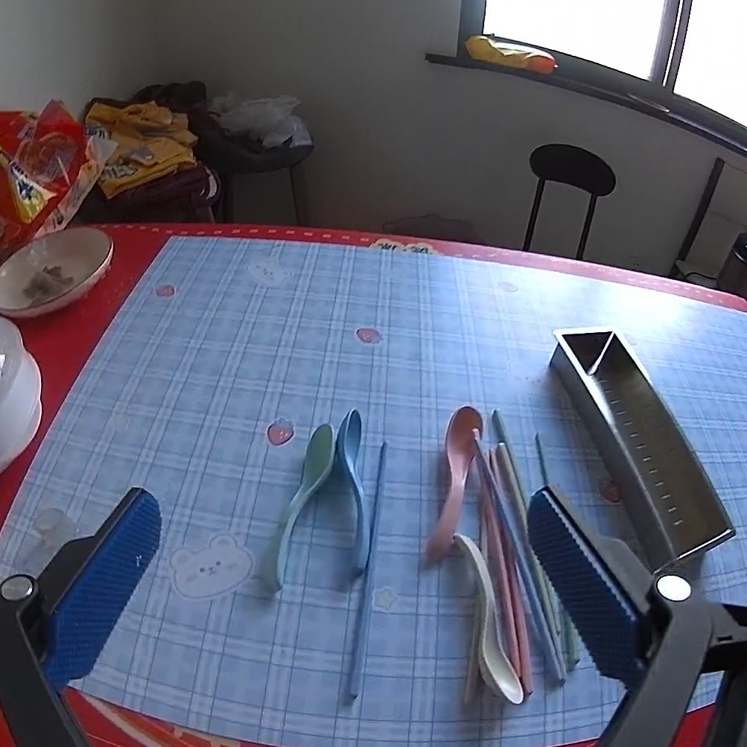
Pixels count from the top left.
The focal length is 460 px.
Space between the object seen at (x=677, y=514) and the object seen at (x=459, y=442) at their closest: 11.0 cm
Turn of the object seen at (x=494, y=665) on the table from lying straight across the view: 78°
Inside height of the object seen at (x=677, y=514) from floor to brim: 4.0 cm
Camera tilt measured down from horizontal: 47°
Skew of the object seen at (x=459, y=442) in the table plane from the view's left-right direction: 71°
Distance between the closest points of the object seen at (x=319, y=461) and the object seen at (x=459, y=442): 9.3 cm
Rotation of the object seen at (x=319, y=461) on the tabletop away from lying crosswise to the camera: 77°
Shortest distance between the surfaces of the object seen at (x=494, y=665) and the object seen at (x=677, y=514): 15.0 cm
